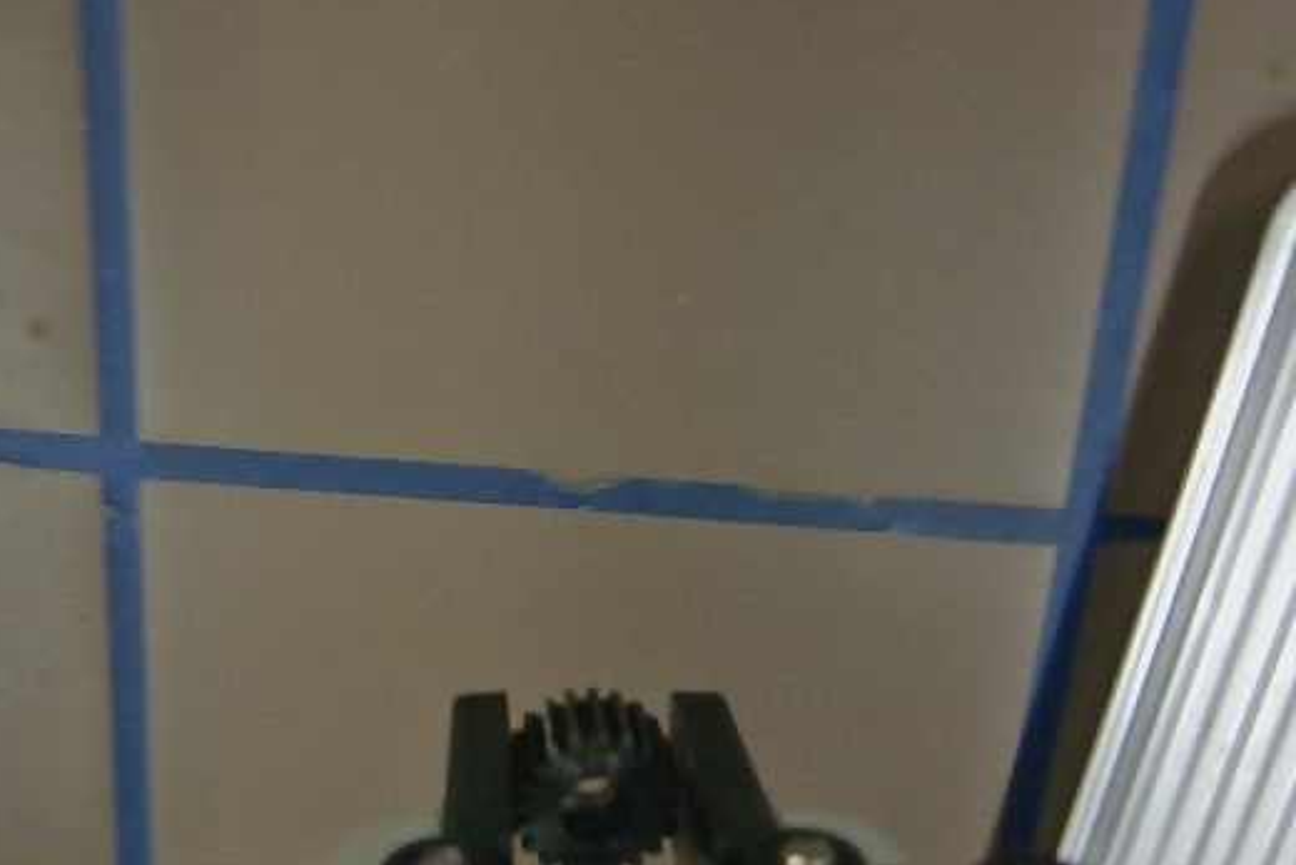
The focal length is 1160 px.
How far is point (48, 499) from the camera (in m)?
0.29
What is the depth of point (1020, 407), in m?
0.28
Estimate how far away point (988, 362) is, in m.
0.28
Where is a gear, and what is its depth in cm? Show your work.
Location: (594, 761)
Opposite edges: (523, 787), (675, 782)
Span in pixels = sqrt((675 - 523)**2 + (787 - 782)**2) = 152 px
True span ~ 1.7 cm
Distance from the camera = focal length * true span / span in pixels = 1160 * 1.7 / 152 = 13.0 cm
